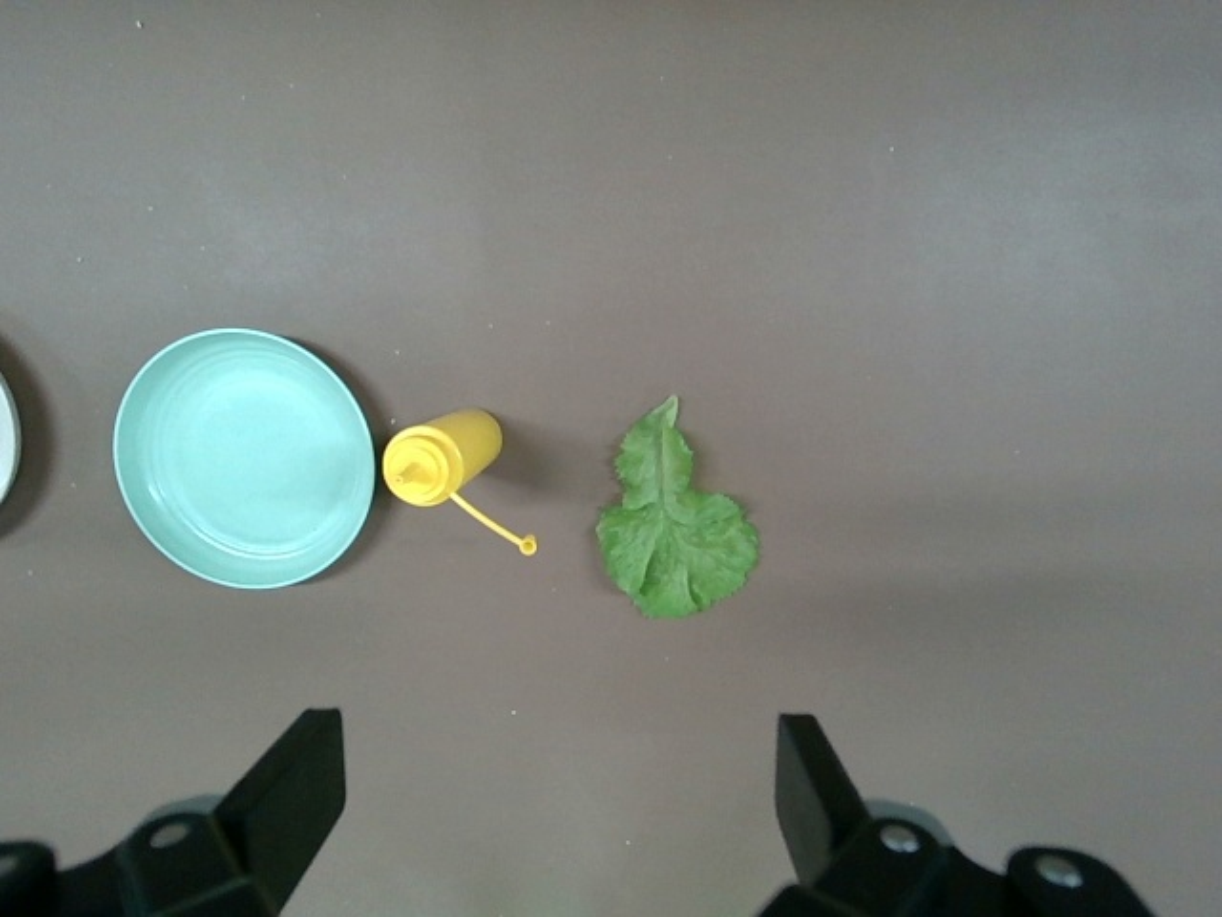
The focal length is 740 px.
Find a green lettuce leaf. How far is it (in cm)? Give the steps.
Location: (673, 526)
Opposite edges: (619, 447), (713, 605)
Size in pixels = √((713 − 619)² + (605 − 447)²) = 184 px
True size ≈ 14.4 cm
Depth = focal length × true size ÷ size in pixels = 740 × 14.4 ÷ 184 = 57.9 cm
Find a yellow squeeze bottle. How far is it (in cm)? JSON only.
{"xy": [443, 461], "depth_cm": 41.9}
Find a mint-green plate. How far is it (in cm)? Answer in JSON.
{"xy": [245, 461], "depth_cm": 56.8}
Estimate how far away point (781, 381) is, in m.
0.552
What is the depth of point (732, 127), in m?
0.523
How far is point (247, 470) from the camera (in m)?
0.569
